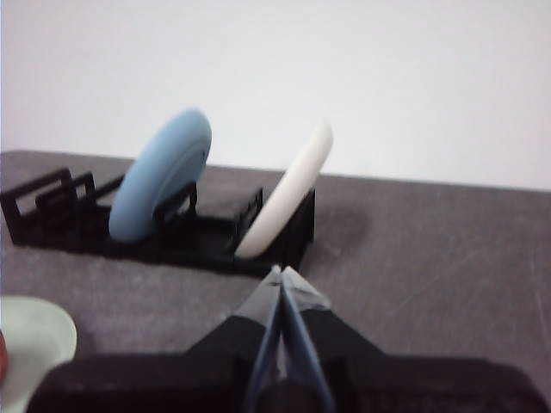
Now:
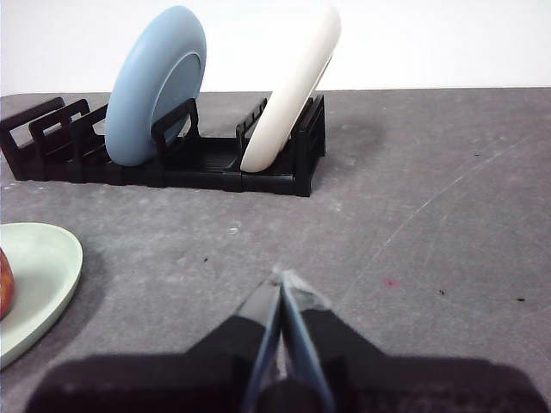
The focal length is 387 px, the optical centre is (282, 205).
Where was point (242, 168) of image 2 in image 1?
[237, 254]
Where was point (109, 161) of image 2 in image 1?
[109, 236]
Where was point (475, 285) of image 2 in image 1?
hidden
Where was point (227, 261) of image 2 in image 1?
hidden
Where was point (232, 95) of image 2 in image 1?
[228, 171]
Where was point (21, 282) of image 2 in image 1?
[15, 358]
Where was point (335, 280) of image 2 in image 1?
hidden
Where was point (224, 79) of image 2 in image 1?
[222, 156]
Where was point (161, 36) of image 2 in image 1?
[174, 135]
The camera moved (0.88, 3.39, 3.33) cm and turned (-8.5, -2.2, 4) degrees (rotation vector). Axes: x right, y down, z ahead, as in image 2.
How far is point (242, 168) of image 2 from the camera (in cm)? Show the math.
Match in image 1: (237, 254)
Lens distortion: small
Corrected for the turn = (237, 254) rotated by (8.5, 2.2, -4) degrees = (254, 199)
Parallax in y = 199 − 168 = 31 px
Pixels from centre = 199 − 205 = -6 px
Depth = (focal length × move down − pixels from centre × move ahead) / parallax = (387 × 3.39 − (-6) × 3.33) / 31 = (1311.93 − (-19.98)) / 31 = 1331.91 / 31 = 43.0 cm
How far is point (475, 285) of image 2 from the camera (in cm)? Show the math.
Match in image 1: hidden, so can't triangulate
Depth ≈ 29.3 cm
